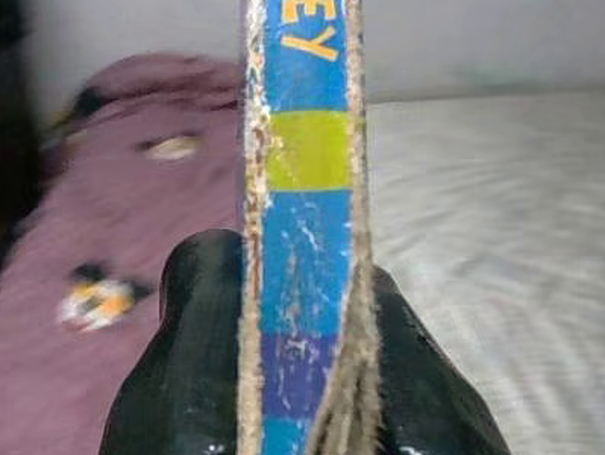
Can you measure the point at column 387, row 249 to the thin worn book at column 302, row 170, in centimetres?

Best guess: 80.8 cm.

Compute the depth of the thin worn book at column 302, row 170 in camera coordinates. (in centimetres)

It's 6.5 cm away.

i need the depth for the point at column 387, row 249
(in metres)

Estimated at 0.864 m.

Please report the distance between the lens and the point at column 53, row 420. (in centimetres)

56.9 cm, roughly.

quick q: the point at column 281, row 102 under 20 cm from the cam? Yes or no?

yes

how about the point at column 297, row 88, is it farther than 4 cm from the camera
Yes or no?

yes

